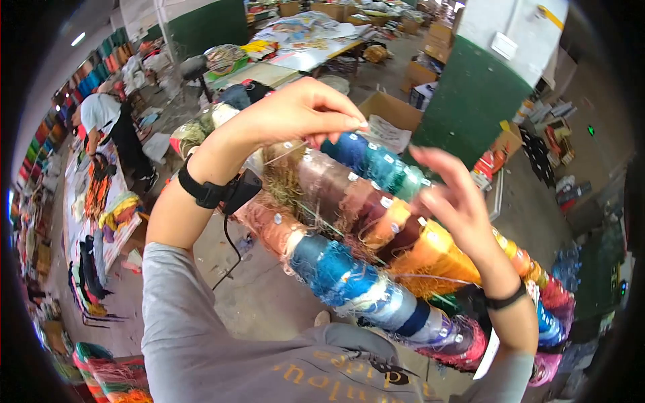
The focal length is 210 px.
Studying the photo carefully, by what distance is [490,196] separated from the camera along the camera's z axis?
4.620 feet

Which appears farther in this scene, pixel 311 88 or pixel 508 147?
pixel 508 147

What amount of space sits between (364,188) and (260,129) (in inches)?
14.59

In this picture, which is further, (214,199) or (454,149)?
(454,149)

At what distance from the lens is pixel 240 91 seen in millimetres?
684

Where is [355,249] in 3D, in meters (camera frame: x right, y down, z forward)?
(0.093, 0.142, 0.632)

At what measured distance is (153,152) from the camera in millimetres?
1298

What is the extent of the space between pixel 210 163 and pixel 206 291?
21.3cm

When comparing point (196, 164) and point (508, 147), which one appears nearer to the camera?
point (196, 164)

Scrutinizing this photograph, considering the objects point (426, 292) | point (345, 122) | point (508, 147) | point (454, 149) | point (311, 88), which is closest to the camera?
point (311, 88)

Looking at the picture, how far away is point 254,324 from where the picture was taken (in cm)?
119.2

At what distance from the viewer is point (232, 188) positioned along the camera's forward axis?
0.824 feet

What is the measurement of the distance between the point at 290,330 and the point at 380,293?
1.027 metres

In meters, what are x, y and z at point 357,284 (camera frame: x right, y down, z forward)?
(0.076, 0.192, 0.467)

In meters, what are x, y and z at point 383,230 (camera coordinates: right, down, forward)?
(0.148, 0.067, 0.513)

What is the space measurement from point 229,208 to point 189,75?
1.282 meters

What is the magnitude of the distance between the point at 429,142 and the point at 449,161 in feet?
3.314

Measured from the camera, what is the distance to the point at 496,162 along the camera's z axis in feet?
3.871

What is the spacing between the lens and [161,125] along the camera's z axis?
182.2cm

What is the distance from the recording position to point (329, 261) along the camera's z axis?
47.7 centimetres

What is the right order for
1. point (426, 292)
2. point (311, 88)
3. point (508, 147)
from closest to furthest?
1. point (311, 88)
2. point (426, 292)
3. point (508, 147)

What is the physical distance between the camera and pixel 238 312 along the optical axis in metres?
1.259

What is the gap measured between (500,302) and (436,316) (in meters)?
0.295
